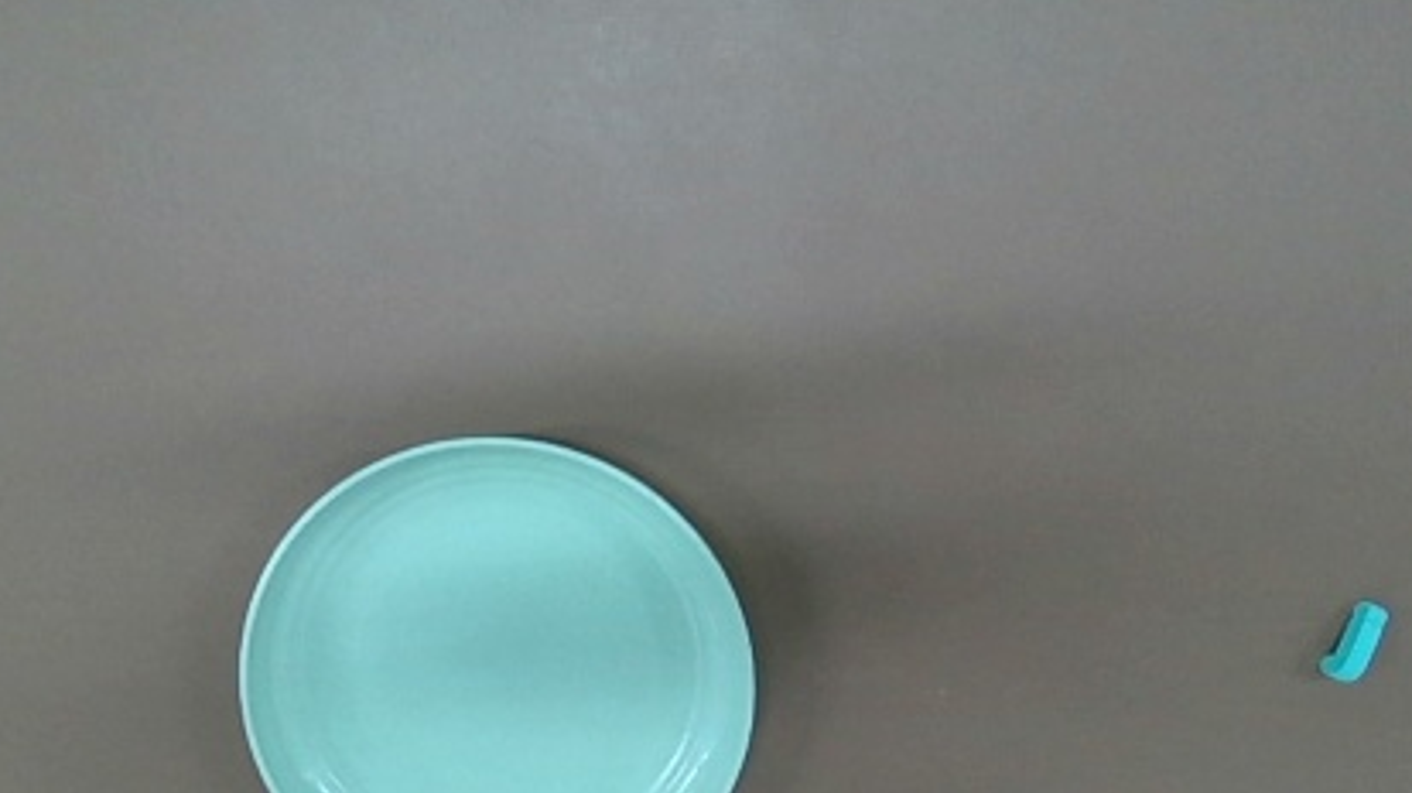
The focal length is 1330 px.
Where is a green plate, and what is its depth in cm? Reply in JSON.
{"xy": [494, 661], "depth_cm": 52.7}
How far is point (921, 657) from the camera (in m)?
0.526
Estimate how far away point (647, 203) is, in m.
0.500
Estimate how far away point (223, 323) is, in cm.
51.3
